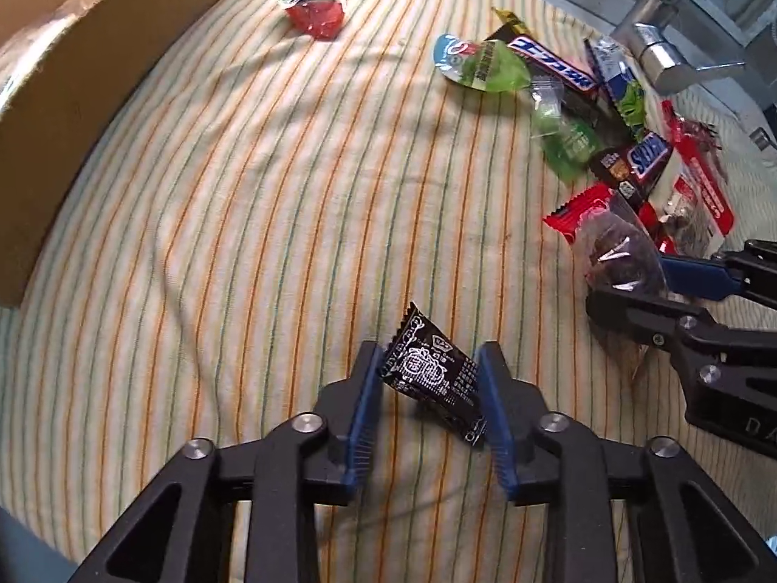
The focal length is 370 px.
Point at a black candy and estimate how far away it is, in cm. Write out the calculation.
Location: (435, 382)
Edges: (422, 405), (461, 350)
Span in pixels = √((461 - 422)² + (405 - 350)²) = 67 px
Actual span ≈ 2.3 cm
Distance = focal length · actual span / span in pixels = 370 · 2.3 / 67 = 12.7 cm
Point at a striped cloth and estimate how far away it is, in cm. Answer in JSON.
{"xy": [243, 193], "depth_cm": 13.0}
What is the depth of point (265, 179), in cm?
13.6
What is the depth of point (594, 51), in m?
0.166
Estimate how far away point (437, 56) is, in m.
0.169
